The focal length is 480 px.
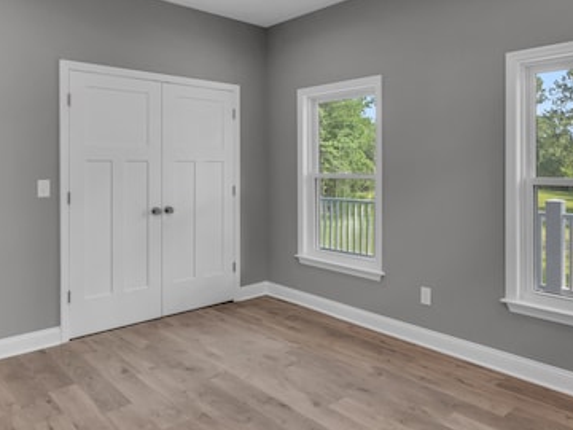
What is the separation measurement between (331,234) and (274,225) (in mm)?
681

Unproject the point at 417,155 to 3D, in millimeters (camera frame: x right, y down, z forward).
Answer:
(948, -439, 3459)

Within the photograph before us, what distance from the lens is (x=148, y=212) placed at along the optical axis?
3.99 metres

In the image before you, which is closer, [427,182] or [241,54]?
[427,182]

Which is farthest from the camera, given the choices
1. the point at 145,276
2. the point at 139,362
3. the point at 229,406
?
the point at 145,276

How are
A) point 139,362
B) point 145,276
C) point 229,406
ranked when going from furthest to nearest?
point 145,276 > point 139,362 > point 229,406

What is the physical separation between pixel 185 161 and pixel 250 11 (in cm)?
146

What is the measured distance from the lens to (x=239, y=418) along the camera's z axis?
2580 mm

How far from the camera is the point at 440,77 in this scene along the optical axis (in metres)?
3.27

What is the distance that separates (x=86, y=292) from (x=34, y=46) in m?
1.81

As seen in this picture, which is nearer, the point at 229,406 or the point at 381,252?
the point at 229,406

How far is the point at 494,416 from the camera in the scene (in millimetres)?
2581

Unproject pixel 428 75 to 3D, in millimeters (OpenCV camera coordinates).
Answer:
(1006, -989, 3331)

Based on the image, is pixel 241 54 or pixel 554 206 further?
pixel 241 54

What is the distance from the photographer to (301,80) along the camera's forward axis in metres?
4.32

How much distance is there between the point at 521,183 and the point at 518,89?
574mm

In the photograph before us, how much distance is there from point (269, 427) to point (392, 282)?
1610 millimetres

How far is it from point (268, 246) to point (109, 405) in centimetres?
242

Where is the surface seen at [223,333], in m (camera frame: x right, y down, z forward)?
(-0.48, 0.89, 3.80)

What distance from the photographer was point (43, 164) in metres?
3.40

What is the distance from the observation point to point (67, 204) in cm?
352

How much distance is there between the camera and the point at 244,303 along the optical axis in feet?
15.1

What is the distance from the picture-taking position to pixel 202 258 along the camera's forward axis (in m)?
4.39
